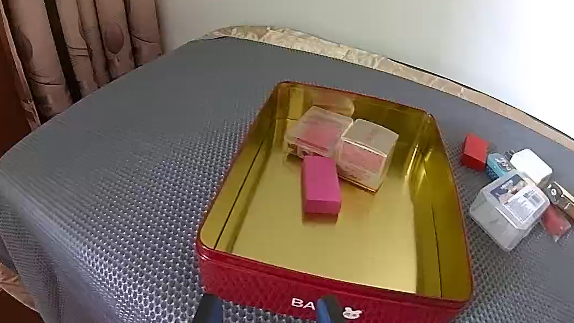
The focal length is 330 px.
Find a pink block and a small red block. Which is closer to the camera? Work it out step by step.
Pink block: pixel (318, 193), depth ≈ 27.8 cm
Small red block: pixel (474, 152), depth ≈ 33.8 cm
Compare the depths: 27.8 < 33.8
Closer: pink block
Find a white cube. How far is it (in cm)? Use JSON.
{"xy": [531, 165], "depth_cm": 30.2}
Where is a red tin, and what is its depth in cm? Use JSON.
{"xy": [402, 312], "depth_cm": 18.4}
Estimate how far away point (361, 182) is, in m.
0.305
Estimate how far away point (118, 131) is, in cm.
37.7
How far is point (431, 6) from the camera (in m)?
0.472
